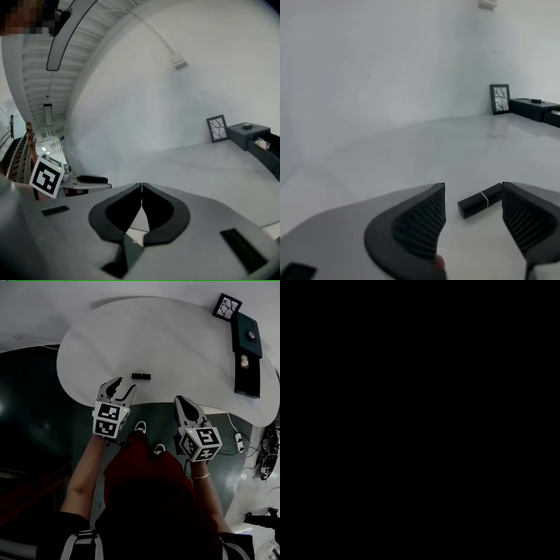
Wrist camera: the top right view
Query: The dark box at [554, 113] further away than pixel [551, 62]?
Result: no
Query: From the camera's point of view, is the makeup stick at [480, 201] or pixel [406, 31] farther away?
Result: pixel [406, 31]
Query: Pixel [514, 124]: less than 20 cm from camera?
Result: no
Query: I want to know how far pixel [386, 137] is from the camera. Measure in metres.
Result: 0.510 m
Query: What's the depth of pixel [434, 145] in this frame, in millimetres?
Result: 385 mm
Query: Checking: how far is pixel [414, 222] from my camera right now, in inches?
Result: 3.4 in
